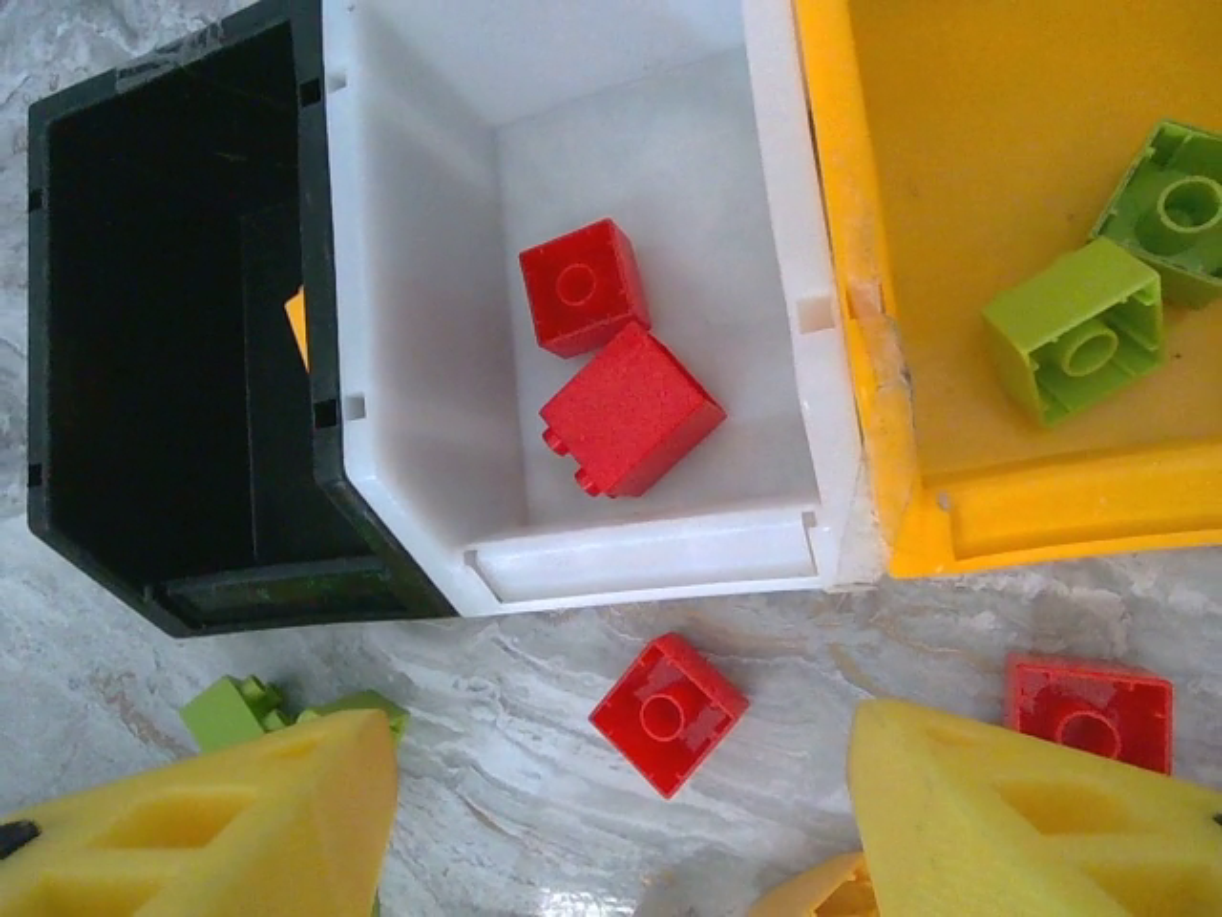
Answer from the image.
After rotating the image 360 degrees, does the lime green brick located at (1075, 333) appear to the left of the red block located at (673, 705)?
no
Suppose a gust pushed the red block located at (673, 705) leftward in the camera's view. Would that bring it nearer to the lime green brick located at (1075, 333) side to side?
no
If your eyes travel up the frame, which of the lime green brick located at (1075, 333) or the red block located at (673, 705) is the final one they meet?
the lime green brick
